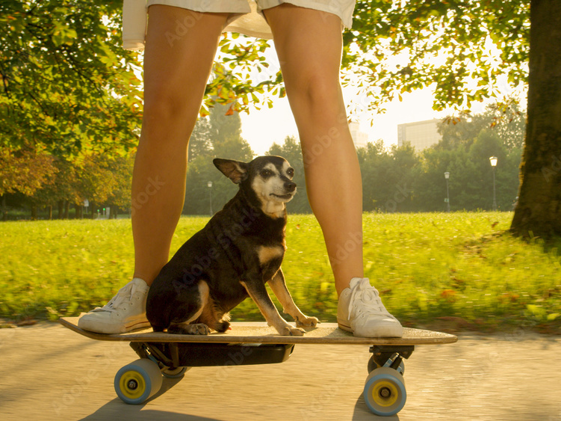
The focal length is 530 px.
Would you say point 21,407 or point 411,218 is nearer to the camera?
point 21,407

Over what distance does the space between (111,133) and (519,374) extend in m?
9.95

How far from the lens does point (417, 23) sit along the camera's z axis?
9777mm

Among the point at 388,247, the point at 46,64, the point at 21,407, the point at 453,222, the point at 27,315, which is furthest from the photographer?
the point at 453,222

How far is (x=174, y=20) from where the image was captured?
253 cm

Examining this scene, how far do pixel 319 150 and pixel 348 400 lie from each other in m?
1.14

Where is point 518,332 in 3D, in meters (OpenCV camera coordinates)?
(1.47, 0.75, 3.25)

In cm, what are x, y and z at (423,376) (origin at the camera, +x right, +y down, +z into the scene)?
(66, 76, 243)

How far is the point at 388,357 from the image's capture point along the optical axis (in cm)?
216

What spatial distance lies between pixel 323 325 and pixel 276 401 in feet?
1.78

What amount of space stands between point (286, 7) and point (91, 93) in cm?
908

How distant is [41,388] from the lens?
232 centimetres

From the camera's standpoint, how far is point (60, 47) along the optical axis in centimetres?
976

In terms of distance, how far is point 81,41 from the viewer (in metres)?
9.40

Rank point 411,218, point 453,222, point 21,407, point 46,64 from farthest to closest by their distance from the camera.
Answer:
point 411,218 → point 453,222 → point 46,64 → point 21,407

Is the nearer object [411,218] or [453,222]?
[453,222]

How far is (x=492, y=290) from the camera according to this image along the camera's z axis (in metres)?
4.47

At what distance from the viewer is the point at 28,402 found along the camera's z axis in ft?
7.02

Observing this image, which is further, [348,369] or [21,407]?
[348,369]

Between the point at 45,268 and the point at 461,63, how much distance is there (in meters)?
9.75

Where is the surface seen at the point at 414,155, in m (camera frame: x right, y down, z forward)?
(18.16, -7.51, 71.67)

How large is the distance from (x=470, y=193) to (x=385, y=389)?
2737 inches

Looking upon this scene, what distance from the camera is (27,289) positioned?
5.40 m
